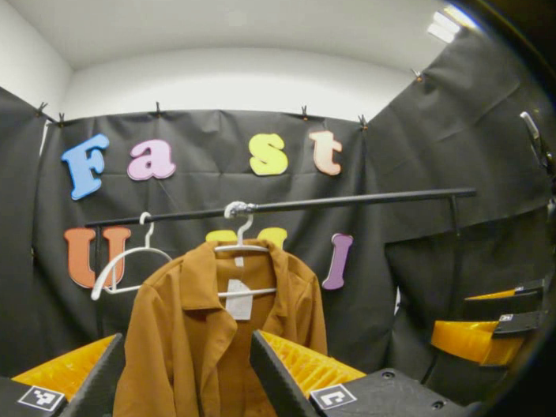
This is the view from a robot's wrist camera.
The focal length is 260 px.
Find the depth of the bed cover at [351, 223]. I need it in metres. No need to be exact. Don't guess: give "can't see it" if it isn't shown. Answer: can't see it
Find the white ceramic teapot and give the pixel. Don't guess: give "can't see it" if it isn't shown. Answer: can't see it
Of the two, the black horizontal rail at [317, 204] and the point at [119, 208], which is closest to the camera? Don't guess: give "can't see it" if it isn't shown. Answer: black horizontal rail at [317, 204]
